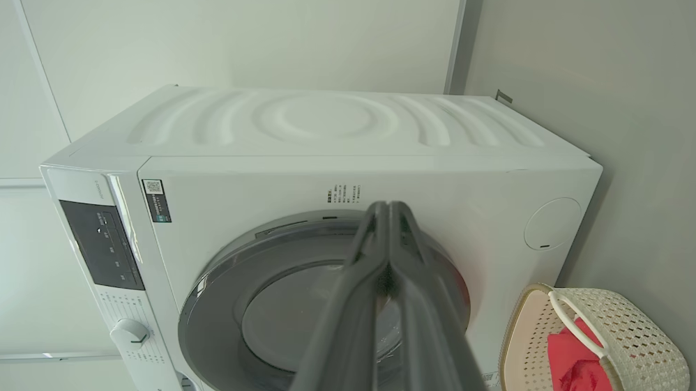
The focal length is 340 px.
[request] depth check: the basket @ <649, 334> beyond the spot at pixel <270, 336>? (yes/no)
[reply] No
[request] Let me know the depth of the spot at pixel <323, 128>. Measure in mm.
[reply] Estimated at 606 mm.
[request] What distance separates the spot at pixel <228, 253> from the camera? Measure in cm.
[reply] 47.6 cm or so.
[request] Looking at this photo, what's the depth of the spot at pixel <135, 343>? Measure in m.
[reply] 0.597 m or so.
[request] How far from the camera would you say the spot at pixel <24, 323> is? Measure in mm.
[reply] Around 1279 mm.
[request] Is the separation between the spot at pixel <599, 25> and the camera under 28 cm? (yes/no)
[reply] No
